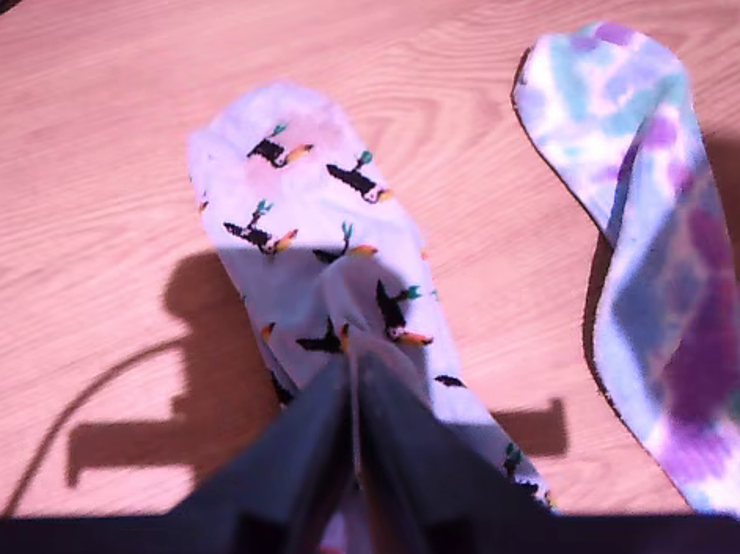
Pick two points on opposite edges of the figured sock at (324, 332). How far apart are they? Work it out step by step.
Physical size ≈ 7.3 cm
Edge pixels: (264, 362), (430, 280)
Apparent size = √((430 − 264)² + (362 − 280)²) = 185 px
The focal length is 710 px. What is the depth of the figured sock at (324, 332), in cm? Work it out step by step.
Depth = focal length × physical size ÷ apparent size = 710 × 7.3 ÷ 185 = 28.0 cm
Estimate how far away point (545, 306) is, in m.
0.304
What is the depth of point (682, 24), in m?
0.356
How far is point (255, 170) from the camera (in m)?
0.290
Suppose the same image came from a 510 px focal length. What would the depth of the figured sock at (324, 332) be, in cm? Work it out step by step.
Depth = focal length × physical size ÷ apparent size = 510 × 7.3 ÷ 185 = 20.1 cm
